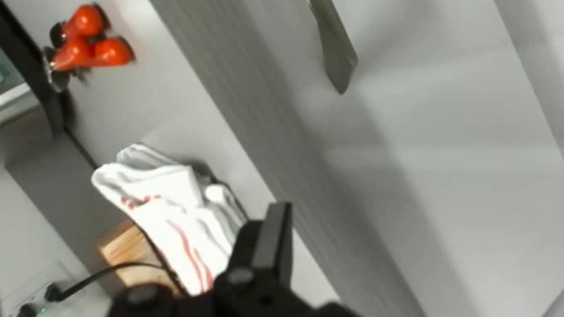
Operator: How far is the point at (37,36) from the point at (378,275)?
[a] 17.5 in
[b] 30.6 in
Robot: a
Operator: Give an estimate of the distance between the point at (188,51) and the point at (65,218).
[a] 49.3 in
[b] 29.2 in
Robot: b
Operator: Between the point at (378,275) and the point at (188,51), which is further from where the shot was taken?
[a] the point at (188,51)
[b] the point at (378,275)
Robot: b
Operator: What's the distance to the point at (280,129) from the camera position?
[a] 2.9 in
[b] 1.5 in
[c] 11.6 in
[d] 5.8 in
Robot: c
Operator: Is the gap between the camera and the point at (317,237) smaller than 18 in?
[a] No
[b] Yes
Robot: b
Operator: Distance, the point at (280,129) to the point at (177,18)?
[a] 5.1 in
[b] 3.0 in
Robot: b
Operator: The point at (65,218) — depth?
[a] 79.0 in
[b] 367.7 in
[c] 170.5 in
[d] 36.6 in
Robot: d
Operator: depth from camera for the point at (37,36)
[a] 10.8 in
[b] 22.8 in
Robot: b
